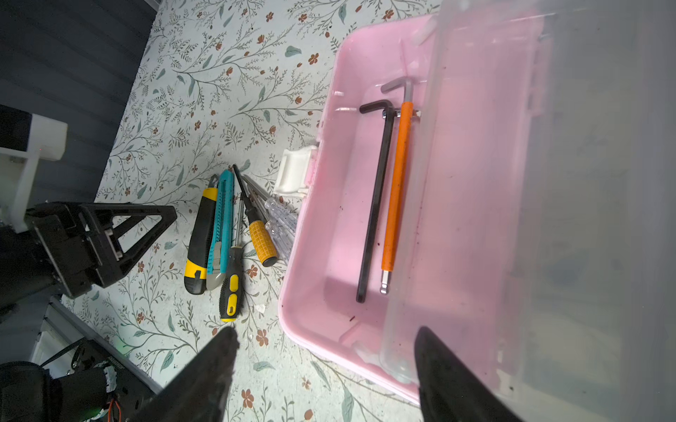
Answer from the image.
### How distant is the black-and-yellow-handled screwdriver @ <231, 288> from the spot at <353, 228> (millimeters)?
165

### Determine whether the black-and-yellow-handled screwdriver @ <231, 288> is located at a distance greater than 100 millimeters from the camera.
Yes.

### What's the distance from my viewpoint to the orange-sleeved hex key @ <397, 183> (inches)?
9.1

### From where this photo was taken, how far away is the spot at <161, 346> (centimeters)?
34.7

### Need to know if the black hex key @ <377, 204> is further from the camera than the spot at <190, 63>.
No.

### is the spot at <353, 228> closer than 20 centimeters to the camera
No.

